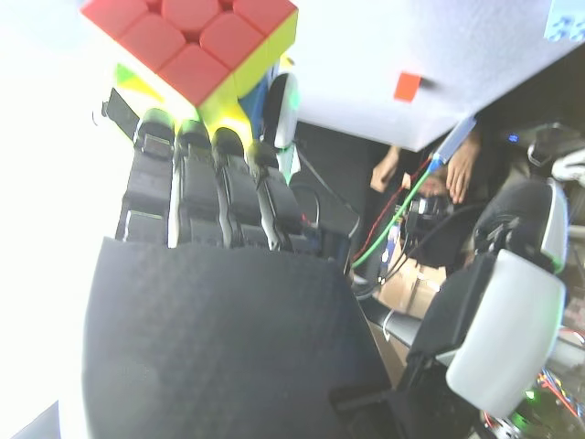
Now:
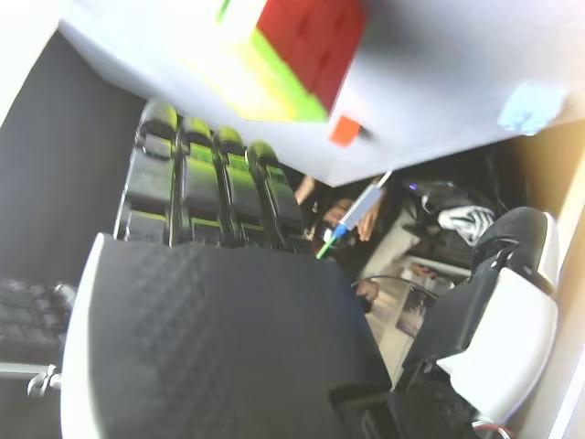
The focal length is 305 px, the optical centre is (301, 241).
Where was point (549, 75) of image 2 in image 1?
out of view
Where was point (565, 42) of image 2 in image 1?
out of view
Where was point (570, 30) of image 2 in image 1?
out of view
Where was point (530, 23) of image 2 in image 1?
out of view
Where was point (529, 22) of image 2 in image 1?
out of view
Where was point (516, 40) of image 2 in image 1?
out of view
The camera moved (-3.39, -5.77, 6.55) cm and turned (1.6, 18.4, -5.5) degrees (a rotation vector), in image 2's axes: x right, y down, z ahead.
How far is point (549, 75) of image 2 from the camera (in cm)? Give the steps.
Same point in image 1: out of view, so can't triangulate
Depth by eye ≈ 21.7 cm
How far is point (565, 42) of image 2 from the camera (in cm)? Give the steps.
Same point in image 1: out of view, so can't triangulate
Depth by eye ≈ 18.7 cm
